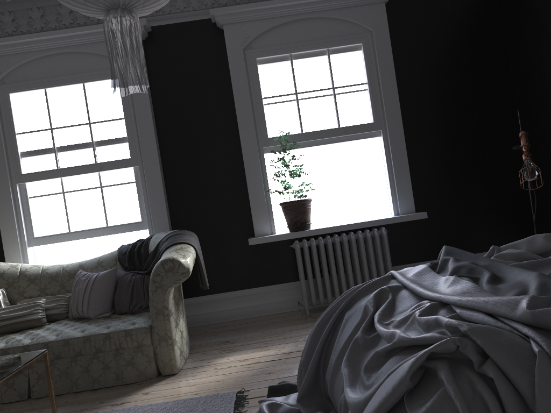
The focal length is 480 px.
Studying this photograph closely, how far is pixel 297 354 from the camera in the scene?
388 cm

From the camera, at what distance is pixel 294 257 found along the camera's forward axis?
217 inches

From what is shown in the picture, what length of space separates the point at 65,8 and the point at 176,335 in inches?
154

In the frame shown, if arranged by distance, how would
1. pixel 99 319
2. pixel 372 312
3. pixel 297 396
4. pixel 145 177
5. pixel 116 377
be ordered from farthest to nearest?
pixel 145 177
pixel 99 319
pixel 116 377
pixel 297 396
pixel 372 312

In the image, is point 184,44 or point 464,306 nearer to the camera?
point 464,306

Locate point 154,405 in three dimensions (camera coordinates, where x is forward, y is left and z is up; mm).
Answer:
(3233, 822, -1283)

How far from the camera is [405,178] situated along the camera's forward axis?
5.41m

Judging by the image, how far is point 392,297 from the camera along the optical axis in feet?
7.97

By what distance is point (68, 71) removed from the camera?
5324 millimetres

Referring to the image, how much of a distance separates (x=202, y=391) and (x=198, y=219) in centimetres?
246

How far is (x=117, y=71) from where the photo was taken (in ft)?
7.27

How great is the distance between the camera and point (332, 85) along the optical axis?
17.8ft

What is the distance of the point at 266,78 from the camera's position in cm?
540

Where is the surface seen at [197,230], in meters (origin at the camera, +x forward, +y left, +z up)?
(5.48, 0.89, -0.17)

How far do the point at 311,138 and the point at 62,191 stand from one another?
9.44 feet

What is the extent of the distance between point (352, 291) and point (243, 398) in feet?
3.36

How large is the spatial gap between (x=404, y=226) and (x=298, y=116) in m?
1.76

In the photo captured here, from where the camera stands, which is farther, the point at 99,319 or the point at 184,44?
the point at 184,44

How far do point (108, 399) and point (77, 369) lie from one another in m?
0.48

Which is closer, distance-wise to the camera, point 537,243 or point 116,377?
point 537,243

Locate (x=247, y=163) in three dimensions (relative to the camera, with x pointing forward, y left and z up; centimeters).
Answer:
(535, 31, 59)

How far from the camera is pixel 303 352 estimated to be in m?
2.94

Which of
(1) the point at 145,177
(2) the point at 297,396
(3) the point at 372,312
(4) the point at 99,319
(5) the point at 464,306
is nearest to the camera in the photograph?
(5) the point at 464,306
